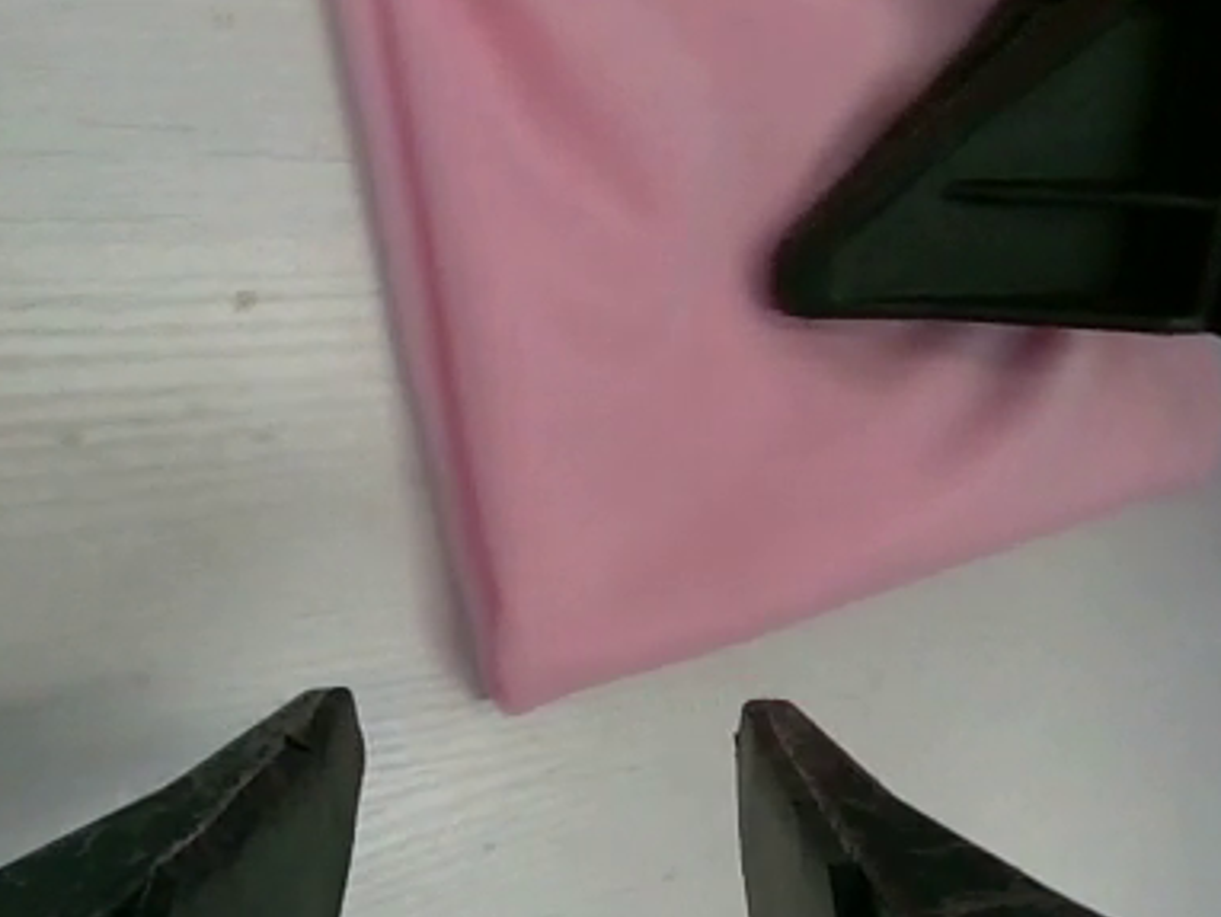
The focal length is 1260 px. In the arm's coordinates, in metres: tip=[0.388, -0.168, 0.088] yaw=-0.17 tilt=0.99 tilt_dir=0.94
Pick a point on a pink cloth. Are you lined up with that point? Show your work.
Pink cloth: pixel (634, 20)
Spot straight below the gripper: (319, 670)
Offset right in the picture: about 0.055 m
Offset up in the picture: about 0.116 m
Picture right, in the arm's axes = (cos(yaw), sin(yaw)) = (cos(-0.17), sin(-0.17)) = (0.986, -0.169)
Picture up, in the arm's axes = (-sin(yaw), cos(yaw)) = (0.169, 0.986)
Move = offset right * picture right + offset up * picture up = 0.055 * (0.986, -0.169) + 0.116 * (0.169, 0.986) = (0.074, 0.105) m
New position = tip + move = (0.388, -0.168) + (0.074, 0.105) = (0.462, -0.063) m
Distance to move = sqrt(0.074^2 + 0.105^2) = 0.128 m
Lined up (within 0.02 m)? 0.128 >= 0.02, so no
